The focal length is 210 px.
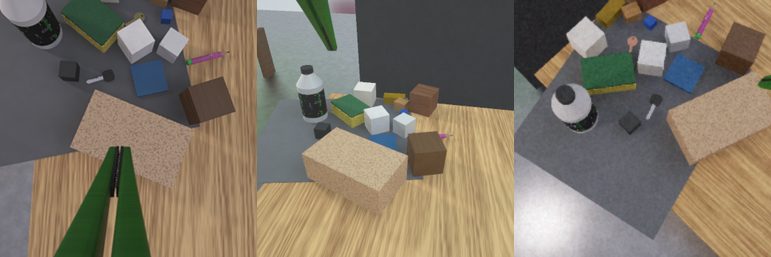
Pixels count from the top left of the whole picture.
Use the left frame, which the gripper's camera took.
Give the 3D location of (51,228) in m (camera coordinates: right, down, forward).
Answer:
(-0.142, 0.183, 0.406)

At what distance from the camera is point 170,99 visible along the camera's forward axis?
41.7cm

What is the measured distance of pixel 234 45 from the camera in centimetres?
42.4

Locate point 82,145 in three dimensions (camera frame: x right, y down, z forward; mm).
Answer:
(-73, 27, 344)

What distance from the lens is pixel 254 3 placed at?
42.9 cm

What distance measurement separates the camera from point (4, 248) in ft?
3.758

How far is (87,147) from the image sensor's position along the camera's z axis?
0.344 meters

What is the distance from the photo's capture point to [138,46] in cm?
37.0

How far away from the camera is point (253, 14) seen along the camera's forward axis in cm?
42.8

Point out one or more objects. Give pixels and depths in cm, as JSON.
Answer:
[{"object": "key", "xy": [105, 76], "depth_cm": 41.3}, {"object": "cube", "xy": [206, 101], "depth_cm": 35.2}, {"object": "bottle", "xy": [27, 10], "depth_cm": 30.8}, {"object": "tile", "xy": [148, 78], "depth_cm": 41.1}, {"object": "box", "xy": [135, 131], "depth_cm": 34.6}, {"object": "block", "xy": [135, 40], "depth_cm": 37.0}]

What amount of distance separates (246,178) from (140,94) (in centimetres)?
26.7

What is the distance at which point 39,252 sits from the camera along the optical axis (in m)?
0.405
